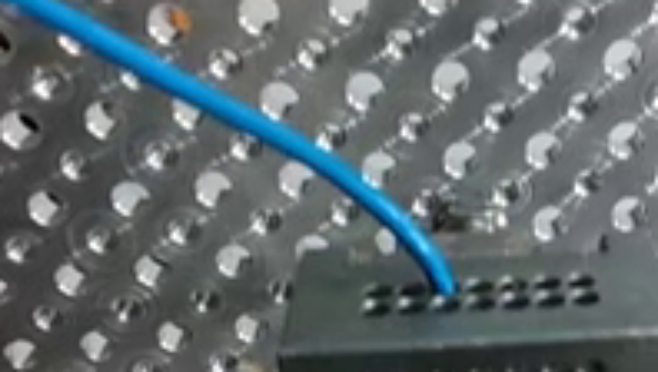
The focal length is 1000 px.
What's the depth to the spot at pixel (x=114, y=297)?

25.9 centimetres.

Give me the direct distance from the spot at pixel (x=397, y=64) to the spot at pixel (x=496, y=54).

2.2 centimetres.

Assess if the spot at pixel (x=397, y=64) is at a larger distance from the camera than the spot at pixel (x=187, y=367).

No.

